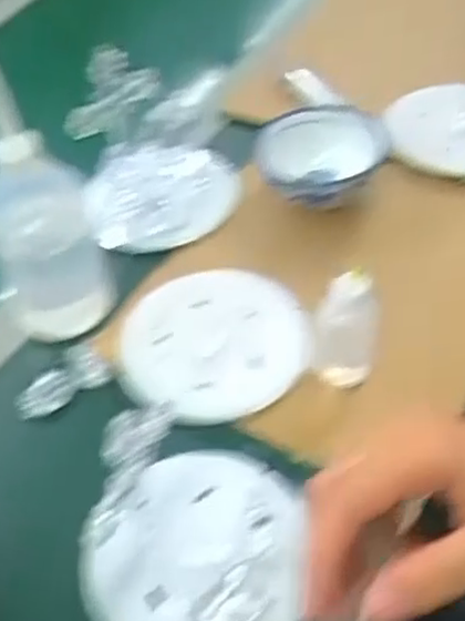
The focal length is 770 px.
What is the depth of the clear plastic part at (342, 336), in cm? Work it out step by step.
Edges: (351, 270), (340, 388)
Actual span: about 7.5 cm
Span in pixels = sqrt((351 - 340)^2 + (388 - 270)^2) = 119 px
Distance from the camera = focal length * actual span / span in pixels = 770 * 7.5 / 119 = 48.5 cm
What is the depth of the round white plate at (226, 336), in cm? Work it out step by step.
Edges: (118, 346), (310, 346)
Actual span: about 13.6 cm
Span in pixels = 310 - 118 = 192 px
Distance from the camera = focal length * actual span / span in pixels = 770 * 13.6 / 192 = 54.5 cm
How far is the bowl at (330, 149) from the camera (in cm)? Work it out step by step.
Edges: (252, 154), (389, 154)
Actual span: about 11.0 cm
Span in pixels = 389 - 252 = 137 px
Distance from the camera = focal length * actual span / span in pixels = 770 * 11.0 / 137 = 61.8 cm
